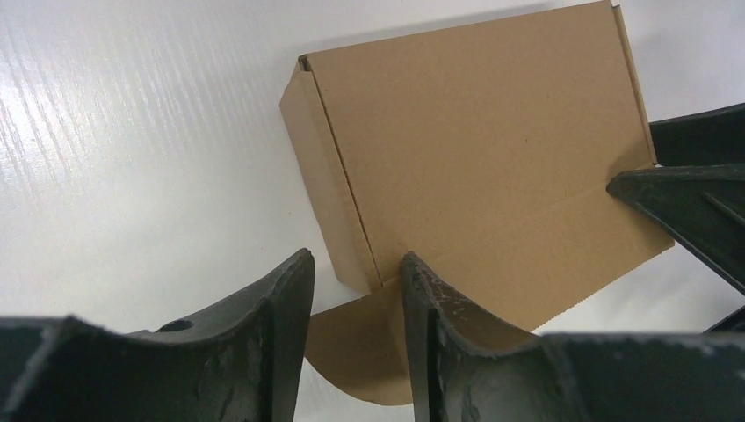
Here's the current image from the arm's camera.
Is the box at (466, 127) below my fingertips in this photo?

No.

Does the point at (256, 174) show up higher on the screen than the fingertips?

Yes.

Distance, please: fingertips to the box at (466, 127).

Straight-line range from the fingertips to the box: 2.8 inches.

